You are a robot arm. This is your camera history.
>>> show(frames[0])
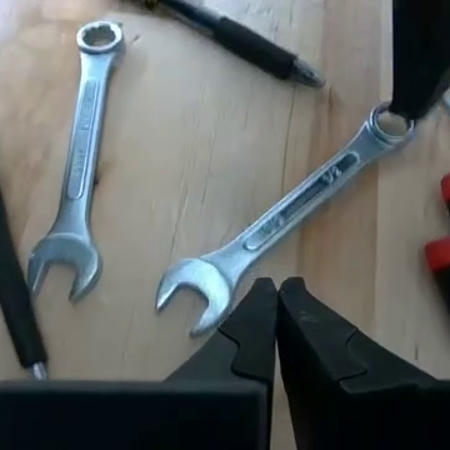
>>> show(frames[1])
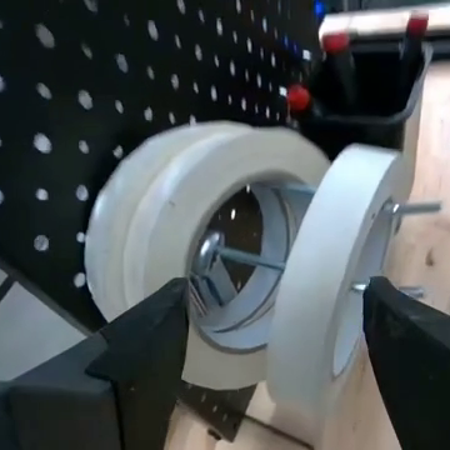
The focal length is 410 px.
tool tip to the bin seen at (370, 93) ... 28.2 centimetres
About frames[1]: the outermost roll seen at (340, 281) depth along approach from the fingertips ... 2.2 centimetres
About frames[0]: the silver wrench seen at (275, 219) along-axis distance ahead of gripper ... 4.9 centimetres
